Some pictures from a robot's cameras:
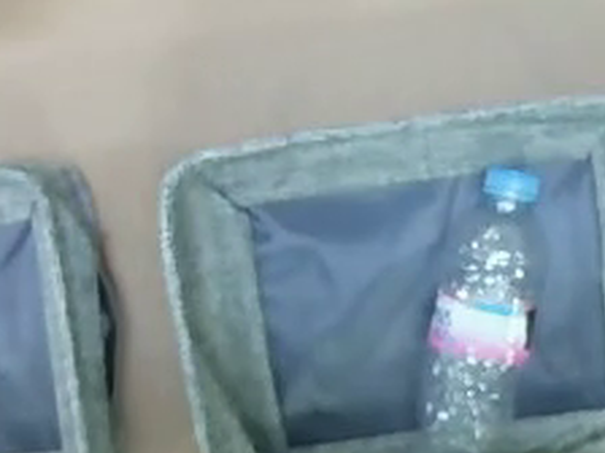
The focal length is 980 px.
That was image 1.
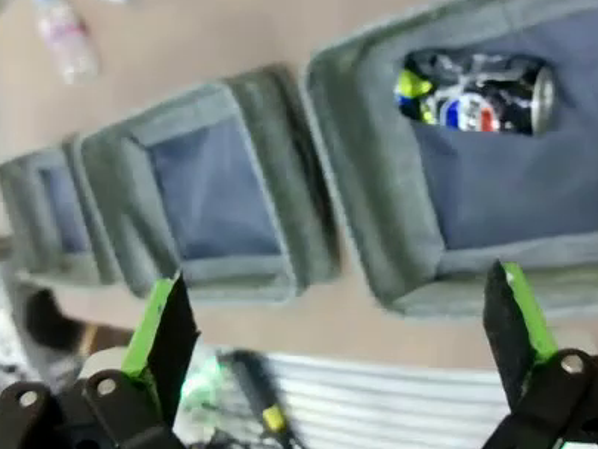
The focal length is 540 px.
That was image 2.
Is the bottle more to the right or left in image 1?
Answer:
Right.
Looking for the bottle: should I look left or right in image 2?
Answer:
Left.
